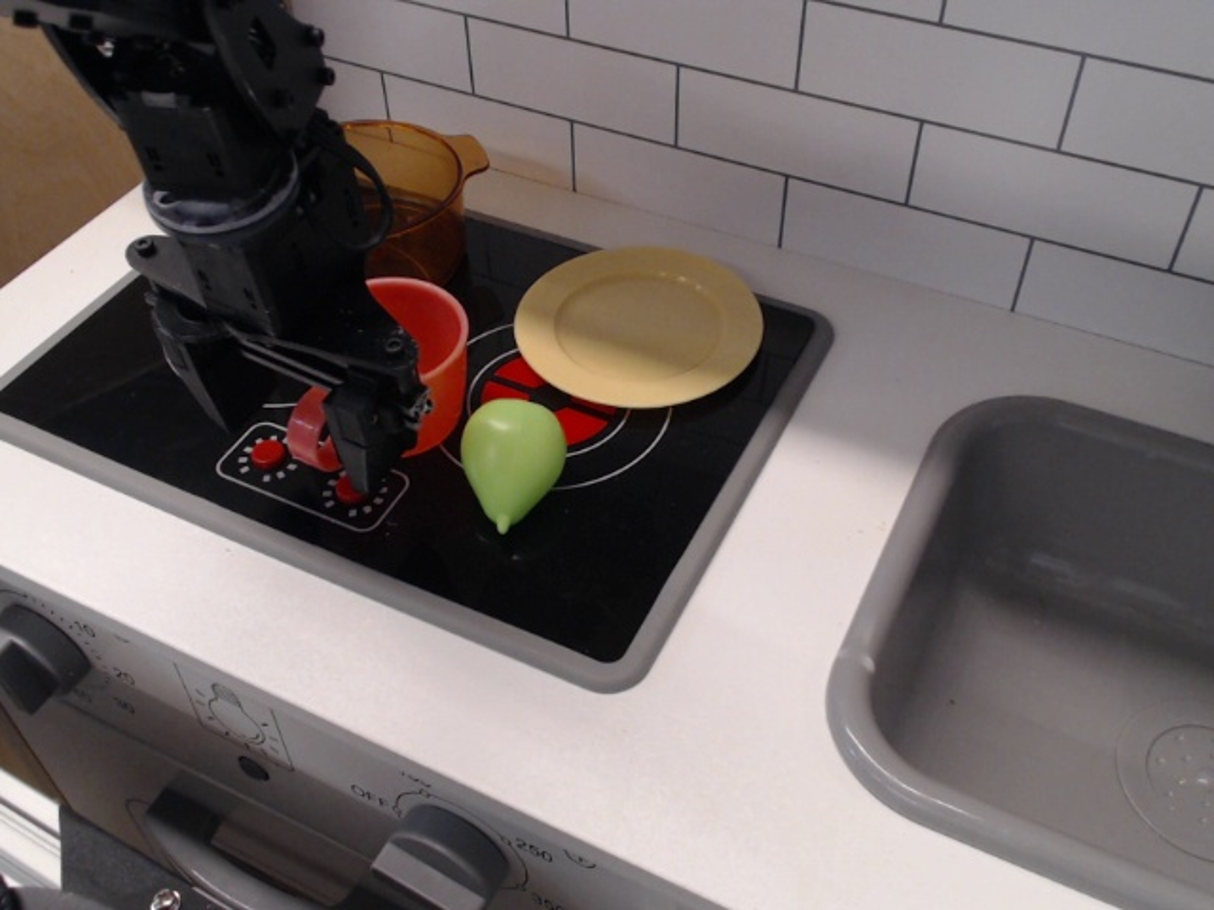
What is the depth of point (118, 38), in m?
0.232
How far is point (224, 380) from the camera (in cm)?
37.0
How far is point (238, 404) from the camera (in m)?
0.382
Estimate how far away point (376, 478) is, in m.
0.356
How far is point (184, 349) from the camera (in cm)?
34.8
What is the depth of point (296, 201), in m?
0.292
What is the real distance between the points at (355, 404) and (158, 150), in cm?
8.7
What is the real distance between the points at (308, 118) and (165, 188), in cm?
3.9
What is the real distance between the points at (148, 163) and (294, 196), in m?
0.035
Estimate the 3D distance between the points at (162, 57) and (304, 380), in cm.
10.6
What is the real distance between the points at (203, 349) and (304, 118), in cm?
9.7
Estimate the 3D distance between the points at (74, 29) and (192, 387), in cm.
16.0
